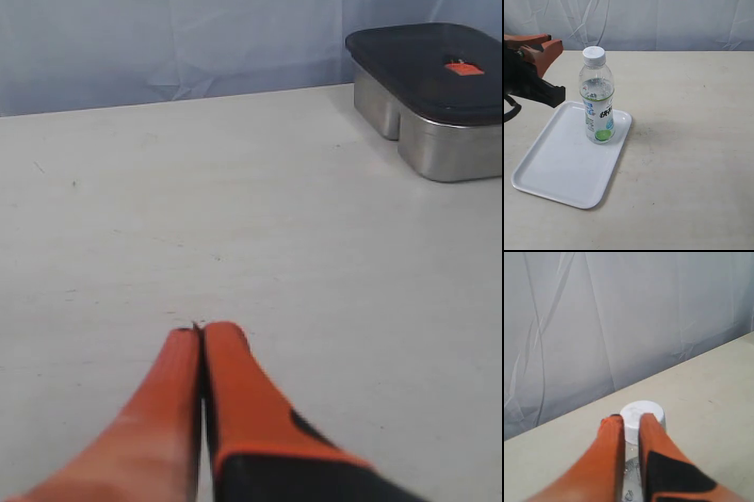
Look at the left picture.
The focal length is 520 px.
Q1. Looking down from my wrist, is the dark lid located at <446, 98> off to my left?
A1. No

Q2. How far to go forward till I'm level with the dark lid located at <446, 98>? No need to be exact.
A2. 0.35 meters

